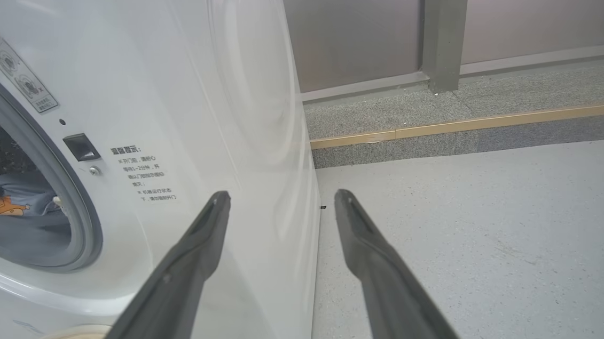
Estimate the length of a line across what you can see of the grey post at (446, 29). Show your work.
Real span ≈ 12.8 cm
Edges: (423, 29), (463, 30)
Span in pixels = √((463 - 423)² + (30 - 29)²) = 40 px
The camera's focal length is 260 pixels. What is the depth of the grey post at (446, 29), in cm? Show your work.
Distance from the camera = focal length × real span / span in pixels = 260 × 12.8 / 40 = 83.2 cm
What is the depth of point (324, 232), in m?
0.693
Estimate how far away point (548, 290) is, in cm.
46.0
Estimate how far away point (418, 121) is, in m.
0.839
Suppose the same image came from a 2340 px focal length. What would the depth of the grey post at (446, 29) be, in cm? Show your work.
Distance from the camera = focal length × real span / span in pixels = 2340 × 12.8 / 40 = 748.8 cm
